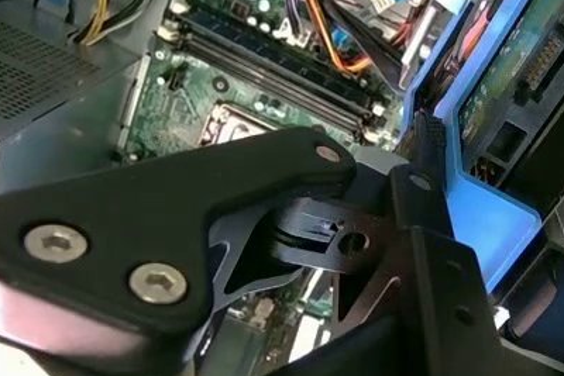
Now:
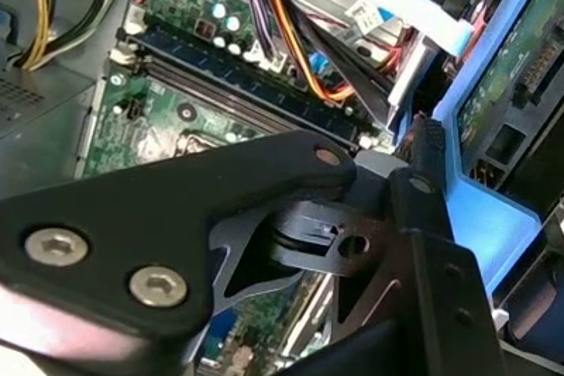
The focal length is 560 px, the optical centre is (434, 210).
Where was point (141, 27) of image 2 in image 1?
[185, 7]
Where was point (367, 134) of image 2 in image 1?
[379, 103]
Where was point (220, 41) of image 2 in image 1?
[252, 20]
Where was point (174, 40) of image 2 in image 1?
[212, 19]
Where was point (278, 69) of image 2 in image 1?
[303, 45]
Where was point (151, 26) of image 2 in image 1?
[193, 6]
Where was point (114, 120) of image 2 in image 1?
[157, 91]
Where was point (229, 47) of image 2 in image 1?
[260, 25]
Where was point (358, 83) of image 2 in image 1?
[374, 55]
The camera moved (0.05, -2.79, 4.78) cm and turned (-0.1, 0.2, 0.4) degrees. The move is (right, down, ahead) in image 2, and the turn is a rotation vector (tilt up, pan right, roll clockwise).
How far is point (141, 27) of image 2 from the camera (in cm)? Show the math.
Same point in image 1: (185, 7)
Lens distortion: small
With the camera's turn undone = (185, 7) rotated by (0.1, -0.2, -0.4) degrees = (181, 7)
Parallax in x = 181 - 141 = 40 px
Pixels from centre = 181 - 434 = -253 px
Depth = (focal length * move right - pixels from centre * move ahead) / parallax = (560 * 0.05 - (-253) * 4.78) / 40 = (28 - (-1209.34)) / 40 = 1237.34 / 40 = 30.9 cm
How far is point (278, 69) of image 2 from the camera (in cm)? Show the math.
Same point in image 1: (303, 45)
Lens distortion: small
With the camera's turn undone = (303, 45) rotated by (0.1, -0.2, -0.4) degrees = (300, 45)
Parallax in y = 45 - 69 = -24 px
Pixels from centre = 45 - 210 = -165 px
Depth = (focal length * move down - pixels from centre * move ahead) / parallax = (560 * (-2.79) - (-165) * 4.78) / (-24) = (-1562.4 - (-788.7)) / (-24) = -773.7 / (-24) = 32.2 cm
